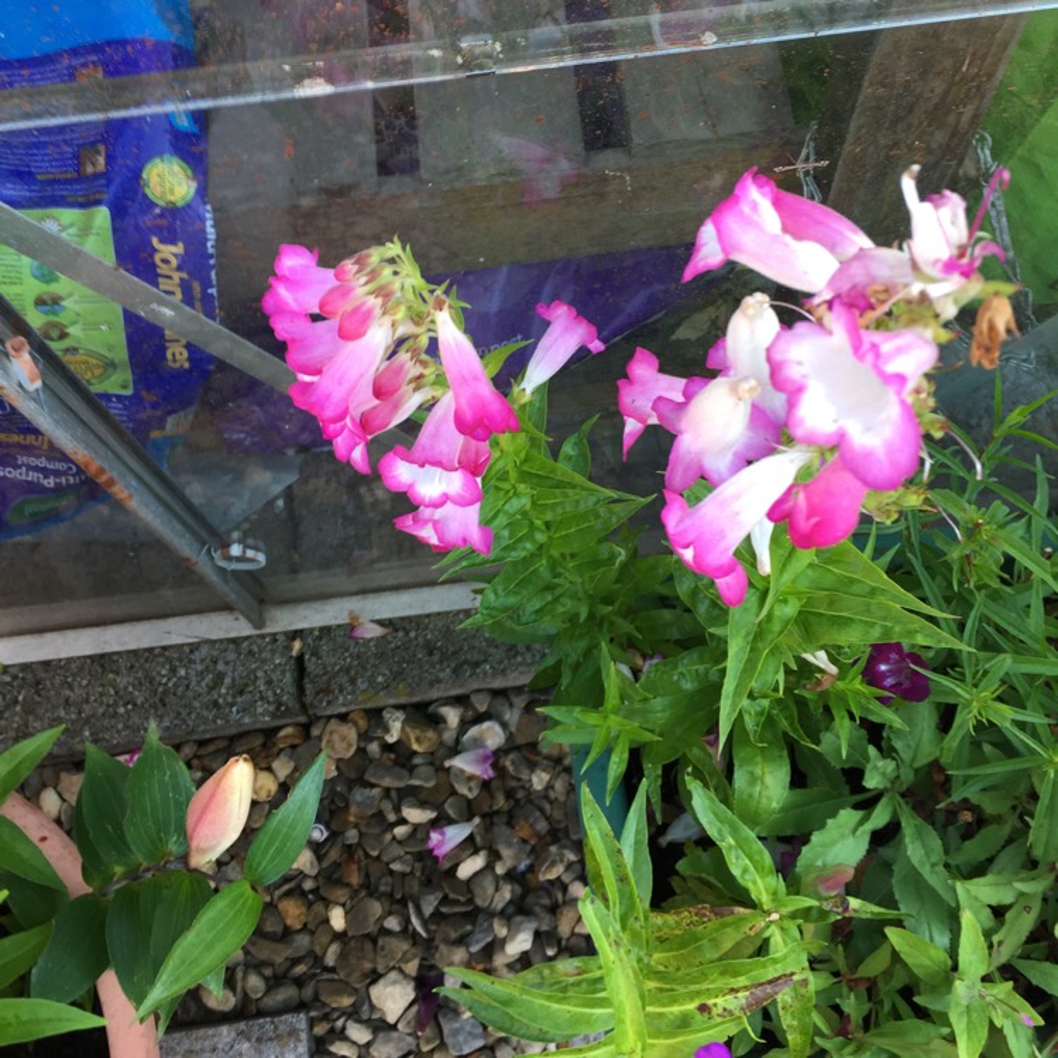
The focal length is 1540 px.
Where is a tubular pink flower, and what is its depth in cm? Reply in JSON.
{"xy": [775, 236], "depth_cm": 59.4}
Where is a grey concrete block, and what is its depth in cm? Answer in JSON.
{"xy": [408, 663], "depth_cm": 124.1}
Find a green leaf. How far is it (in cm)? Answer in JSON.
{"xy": [545, 1002], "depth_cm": 71.3}
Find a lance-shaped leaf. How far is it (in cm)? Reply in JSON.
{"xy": [285, 830], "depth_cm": 86.3}
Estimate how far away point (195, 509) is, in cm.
109.6
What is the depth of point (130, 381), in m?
0.963
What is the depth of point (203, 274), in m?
0.901
